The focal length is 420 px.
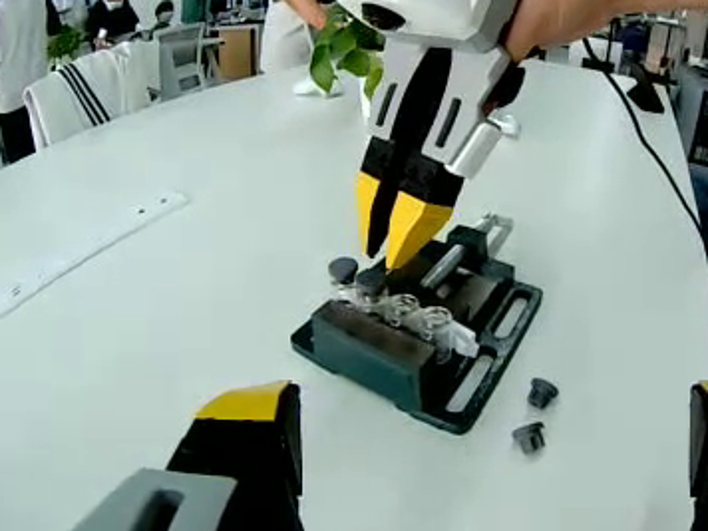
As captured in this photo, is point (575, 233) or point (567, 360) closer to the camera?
point (567, 360)

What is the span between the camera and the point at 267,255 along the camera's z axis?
400 millimetres

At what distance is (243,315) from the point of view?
13.02 inches

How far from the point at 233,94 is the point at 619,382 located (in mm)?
1076

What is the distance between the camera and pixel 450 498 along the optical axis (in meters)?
0.20

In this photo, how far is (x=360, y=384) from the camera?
0.880 ft

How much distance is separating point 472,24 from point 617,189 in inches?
17.49

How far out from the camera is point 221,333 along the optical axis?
1.032 ft

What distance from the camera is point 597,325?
0.933 feet

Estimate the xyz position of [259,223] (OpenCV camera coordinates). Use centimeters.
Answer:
(-10.4, -4.2, 44.8)

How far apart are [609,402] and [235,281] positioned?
0.31 metres

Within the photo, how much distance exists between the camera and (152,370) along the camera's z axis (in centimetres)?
28.3

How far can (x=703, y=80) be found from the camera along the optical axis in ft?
5.74

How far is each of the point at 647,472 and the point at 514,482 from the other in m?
0.08

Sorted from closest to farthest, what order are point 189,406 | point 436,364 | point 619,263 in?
point 436,364
point 189,406
point 619,263

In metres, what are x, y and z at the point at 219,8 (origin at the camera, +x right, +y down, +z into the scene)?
(-2.205, -3.443, 5.018)

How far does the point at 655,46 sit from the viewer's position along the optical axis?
332.9 centimetres

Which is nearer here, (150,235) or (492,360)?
(492,360)

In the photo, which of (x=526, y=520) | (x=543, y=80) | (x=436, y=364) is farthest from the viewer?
(x=543, y=80)

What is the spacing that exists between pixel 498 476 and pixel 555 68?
5.112 feet

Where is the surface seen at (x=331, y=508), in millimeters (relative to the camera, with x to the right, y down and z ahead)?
(-22, 129, 199)

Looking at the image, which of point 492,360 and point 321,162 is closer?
point 492,360

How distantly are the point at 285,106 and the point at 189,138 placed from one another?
0.819 ft
